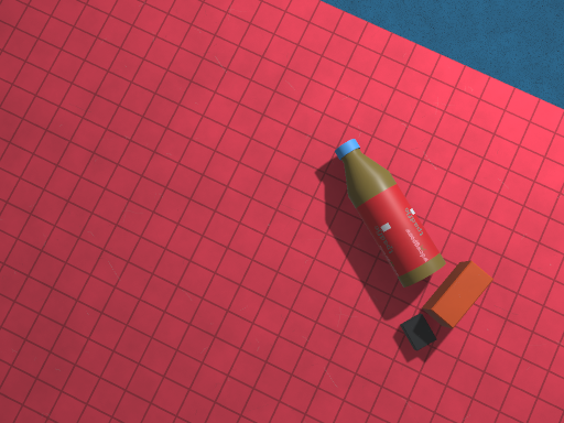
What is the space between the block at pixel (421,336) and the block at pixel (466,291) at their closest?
0.7 cm
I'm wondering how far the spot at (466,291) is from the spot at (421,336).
7.9 cm
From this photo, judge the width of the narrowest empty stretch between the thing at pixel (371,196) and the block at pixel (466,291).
1.9 cm
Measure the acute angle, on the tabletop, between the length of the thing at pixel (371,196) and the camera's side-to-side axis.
60°
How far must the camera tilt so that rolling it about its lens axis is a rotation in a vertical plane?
83°
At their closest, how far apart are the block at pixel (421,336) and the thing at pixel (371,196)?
4.0 cm
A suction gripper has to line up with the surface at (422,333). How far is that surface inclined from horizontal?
0°
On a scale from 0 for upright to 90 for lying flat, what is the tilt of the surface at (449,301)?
90°
